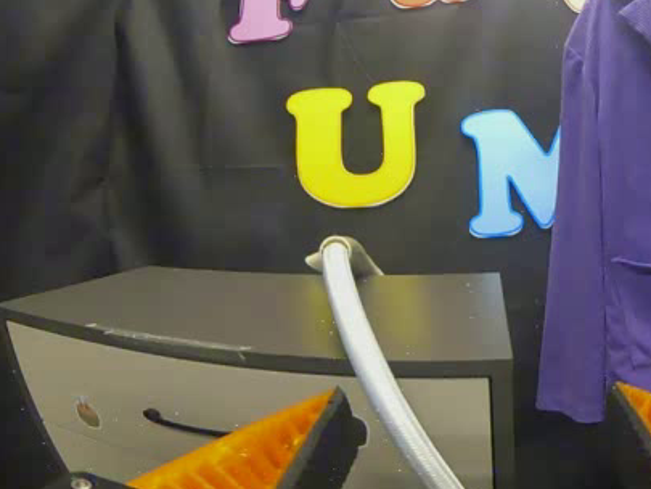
Q: The spot at pixel <479, 407> or the spot at pixel <63, 267>, farther from camera?
A: spot at pixel <63, 267>
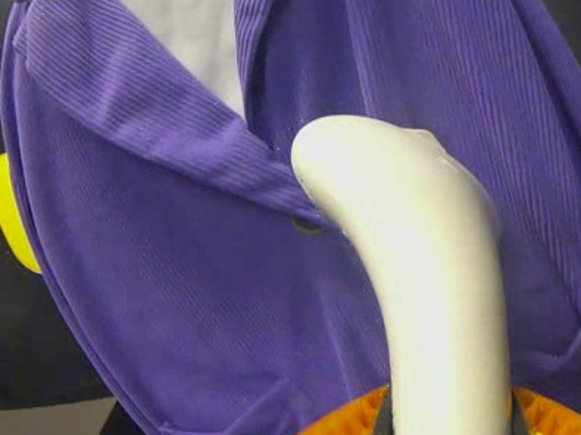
Q: The spot at pixel <162, 343> or the purple shirt at <403, 75>, farther from camera?
A: spot at pixel <162, 343>
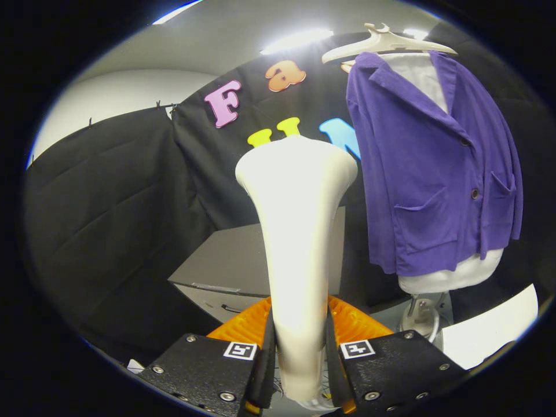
Q: The purple jacket at <431, 174> or the grey cabinet at <222, 266>, farther from camera?
A: grey cabinet
